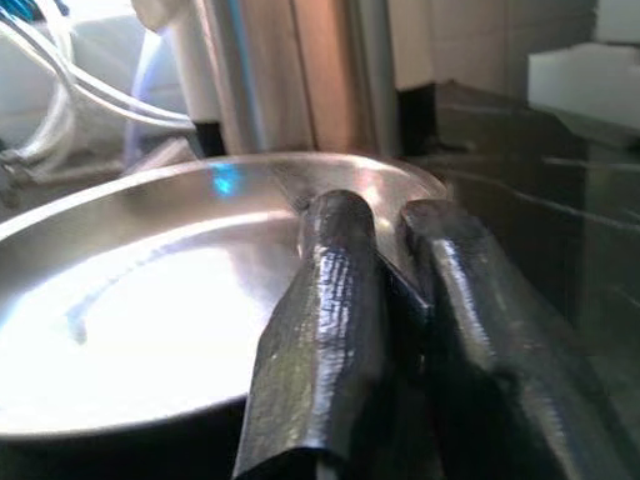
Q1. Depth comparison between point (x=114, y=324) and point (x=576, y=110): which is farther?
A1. The more distant is point (x=576, y=110).

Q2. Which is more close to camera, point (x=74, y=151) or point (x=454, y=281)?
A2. Point (x=454, y=281) is in front.

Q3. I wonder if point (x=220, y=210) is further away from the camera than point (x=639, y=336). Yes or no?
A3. Yes.

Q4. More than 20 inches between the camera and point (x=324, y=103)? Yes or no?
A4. No.

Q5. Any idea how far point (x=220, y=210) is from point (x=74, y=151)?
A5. Approximately 11.4 inches.

